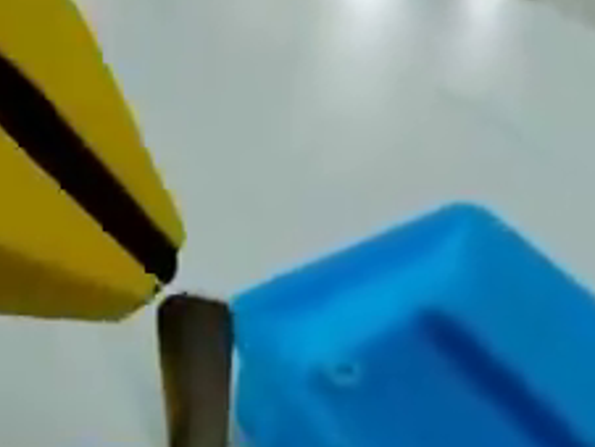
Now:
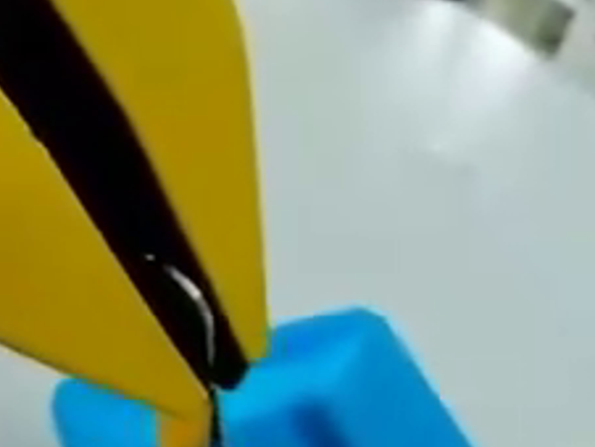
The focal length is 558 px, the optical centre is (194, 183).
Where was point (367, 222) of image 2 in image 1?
[418, 158]
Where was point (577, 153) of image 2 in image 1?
[582, 71]
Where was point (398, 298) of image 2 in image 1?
hidden
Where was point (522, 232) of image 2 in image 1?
[555, 145]
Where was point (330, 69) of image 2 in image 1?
[339, 37]
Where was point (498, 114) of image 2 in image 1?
[502, 50]
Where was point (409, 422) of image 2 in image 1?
[527, 296]
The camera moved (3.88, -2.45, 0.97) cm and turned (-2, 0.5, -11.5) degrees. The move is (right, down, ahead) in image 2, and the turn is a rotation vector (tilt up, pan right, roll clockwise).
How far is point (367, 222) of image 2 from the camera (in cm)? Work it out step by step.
In image 1: (418, 158)
Lens distortion: too large to triangulate
Depth ≈ 34.5 cm
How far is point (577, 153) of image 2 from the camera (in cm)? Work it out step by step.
In image 1: (582, 71)
Lens distortion: too large to triangulate
Depth ≈ 53.5 cm
